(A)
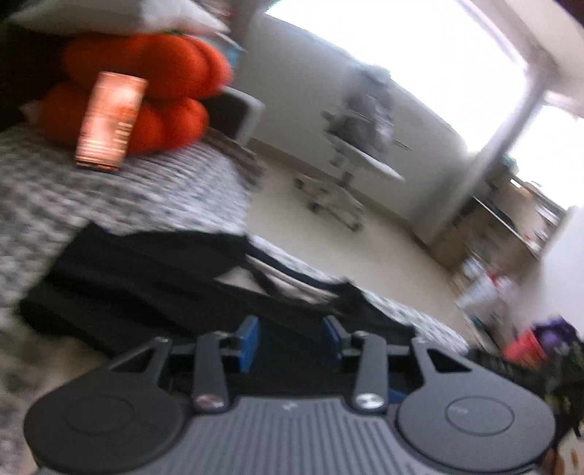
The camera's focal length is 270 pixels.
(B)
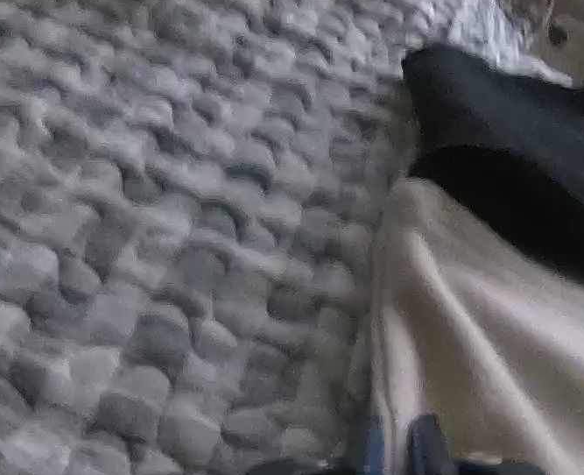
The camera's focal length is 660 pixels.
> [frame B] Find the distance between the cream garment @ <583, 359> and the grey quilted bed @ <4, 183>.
0.2 meters.
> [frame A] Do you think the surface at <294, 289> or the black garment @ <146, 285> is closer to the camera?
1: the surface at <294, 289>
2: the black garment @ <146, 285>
2
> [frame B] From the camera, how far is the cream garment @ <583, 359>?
0.2 meters.
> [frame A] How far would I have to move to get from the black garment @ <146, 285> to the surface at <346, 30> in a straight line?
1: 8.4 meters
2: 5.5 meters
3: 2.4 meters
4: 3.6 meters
3
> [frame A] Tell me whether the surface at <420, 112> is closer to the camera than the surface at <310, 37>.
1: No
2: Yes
1
